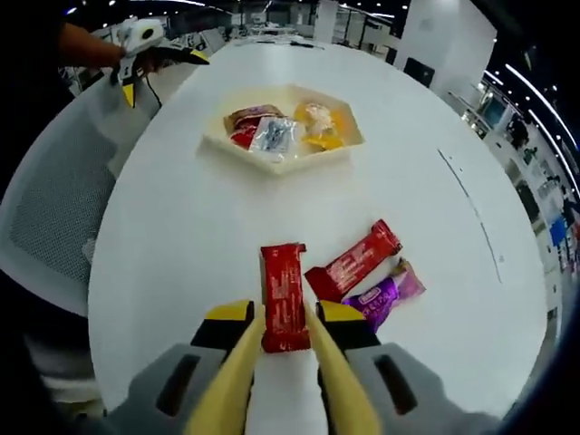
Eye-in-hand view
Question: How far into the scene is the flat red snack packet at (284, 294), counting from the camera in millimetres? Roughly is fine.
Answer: 132 mm.

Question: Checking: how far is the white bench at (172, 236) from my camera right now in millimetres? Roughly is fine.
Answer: 160 mm.

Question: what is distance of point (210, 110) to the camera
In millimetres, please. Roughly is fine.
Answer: 281 mm.

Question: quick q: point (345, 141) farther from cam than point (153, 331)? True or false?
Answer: True.

